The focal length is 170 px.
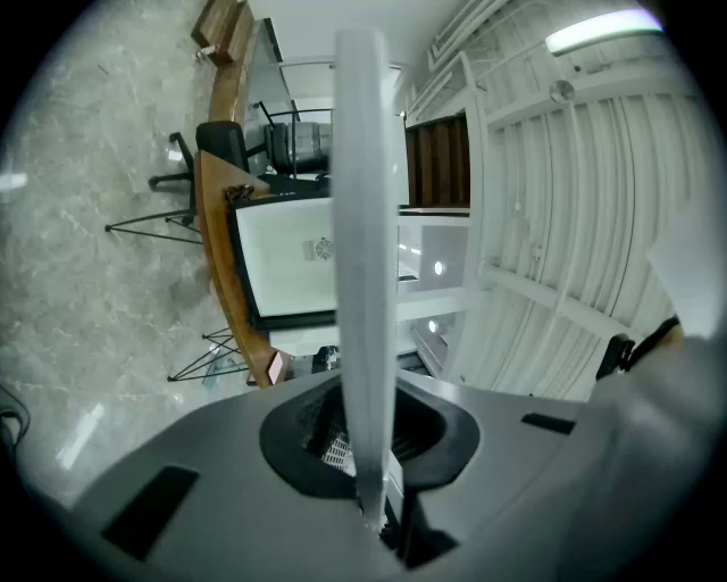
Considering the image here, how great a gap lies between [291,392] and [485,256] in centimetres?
228.4

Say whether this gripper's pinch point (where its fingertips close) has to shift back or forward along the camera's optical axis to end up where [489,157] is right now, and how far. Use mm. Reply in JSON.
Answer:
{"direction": "forward", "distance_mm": 1286}

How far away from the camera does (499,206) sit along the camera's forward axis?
5.144ft

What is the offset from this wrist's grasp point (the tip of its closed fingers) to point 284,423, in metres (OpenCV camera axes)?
(-0.040, 0.000, -0.056)

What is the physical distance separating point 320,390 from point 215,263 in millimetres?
528

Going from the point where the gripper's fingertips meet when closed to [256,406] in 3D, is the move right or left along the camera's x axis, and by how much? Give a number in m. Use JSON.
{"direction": "left", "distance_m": 0.055}

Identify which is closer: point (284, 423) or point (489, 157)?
point (284, 423)

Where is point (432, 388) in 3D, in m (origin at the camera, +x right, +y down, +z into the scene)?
(0.032, 0.047, 0.072)

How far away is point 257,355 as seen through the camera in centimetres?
58.1

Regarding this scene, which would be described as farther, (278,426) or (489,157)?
(489,157)

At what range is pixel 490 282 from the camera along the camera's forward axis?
1838mm

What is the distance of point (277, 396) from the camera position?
6.7 centimetres

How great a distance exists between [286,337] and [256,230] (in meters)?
0.40

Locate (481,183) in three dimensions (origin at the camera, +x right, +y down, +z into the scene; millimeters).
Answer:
(1288, -1164, 1509)

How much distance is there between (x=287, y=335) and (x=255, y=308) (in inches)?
6.19

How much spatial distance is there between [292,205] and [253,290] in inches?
12.74

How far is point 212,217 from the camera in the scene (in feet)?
1.23

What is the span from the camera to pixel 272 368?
26.34 inches

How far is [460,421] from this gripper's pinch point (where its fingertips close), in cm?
6.6

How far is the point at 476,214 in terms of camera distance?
1.68 metres

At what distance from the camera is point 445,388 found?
7.1cm

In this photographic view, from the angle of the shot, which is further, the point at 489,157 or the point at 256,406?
the point at 489,157

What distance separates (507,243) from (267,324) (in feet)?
7.48

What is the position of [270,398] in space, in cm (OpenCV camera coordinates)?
(-4.3, 5.1, 6.5)

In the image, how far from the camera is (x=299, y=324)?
0.60 m
